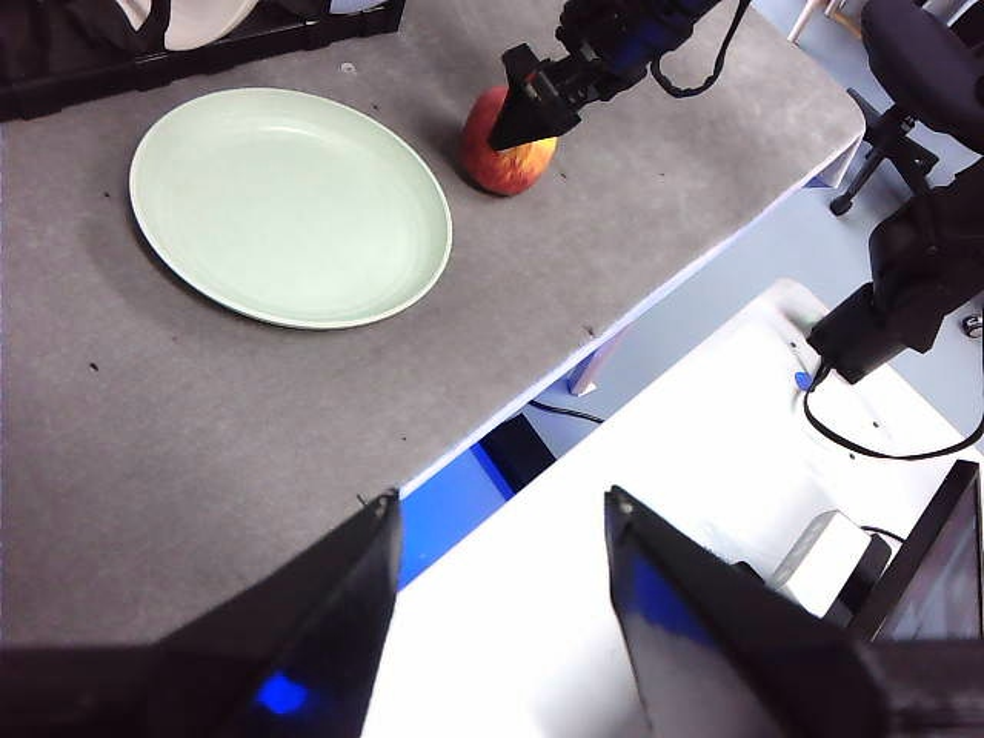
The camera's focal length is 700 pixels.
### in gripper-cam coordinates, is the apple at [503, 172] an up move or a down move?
up

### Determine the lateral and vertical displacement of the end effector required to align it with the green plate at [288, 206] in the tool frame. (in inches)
5.7 to the left and 0.4 up

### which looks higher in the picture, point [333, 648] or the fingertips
the fingertips

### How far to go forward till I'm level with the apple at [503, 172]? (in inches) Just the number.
17.3

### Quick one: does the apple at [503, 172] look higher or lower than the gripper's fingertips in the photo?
higher

